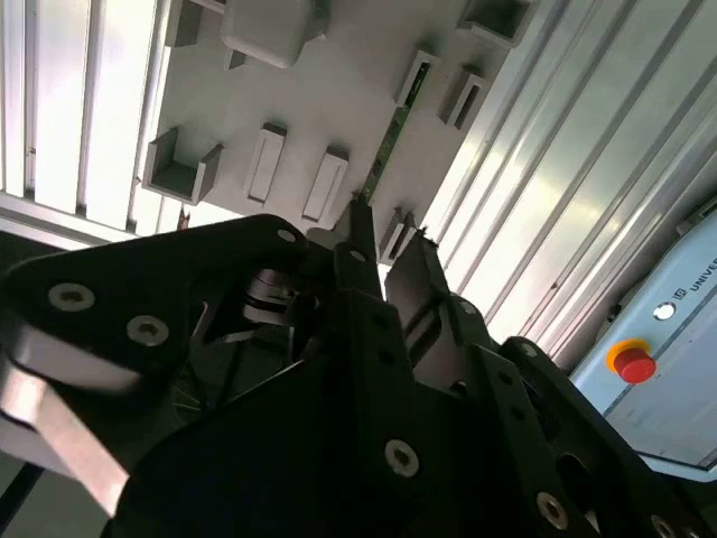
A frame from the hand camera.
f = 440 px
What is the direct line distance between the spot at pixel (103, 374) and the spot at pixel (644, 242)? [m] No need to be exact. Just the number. 0.41
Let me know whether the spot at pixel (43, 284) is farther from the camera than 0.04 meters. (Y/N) Y
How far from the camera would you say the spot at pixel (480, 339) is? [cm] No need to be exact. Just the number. 11
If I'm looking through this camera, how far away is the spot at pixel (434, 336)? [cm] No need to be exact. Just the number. 12
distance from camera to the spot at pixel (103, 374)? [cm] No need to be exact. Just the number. 6
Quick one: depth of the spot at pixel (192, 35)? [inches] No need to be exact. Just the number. 11
